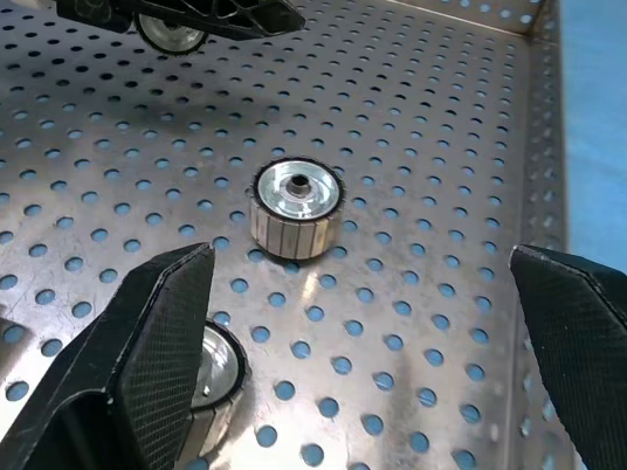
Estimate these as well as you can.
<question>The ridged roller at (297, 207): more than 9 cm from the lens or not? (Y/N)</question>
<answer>Y</answer>
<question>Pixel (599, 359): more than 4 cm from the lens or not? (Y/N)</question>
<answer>Y</answer>
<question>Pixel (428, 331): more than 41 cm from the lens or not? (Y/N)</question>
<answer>N</answer>
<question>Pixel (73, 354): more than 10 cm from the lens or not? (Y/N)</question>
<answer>N</answer>
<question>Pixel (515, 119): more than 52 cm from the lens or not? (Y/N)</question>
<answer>N</answer>
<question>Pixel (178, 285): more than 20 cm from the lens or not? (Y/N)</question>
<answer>N</answer>
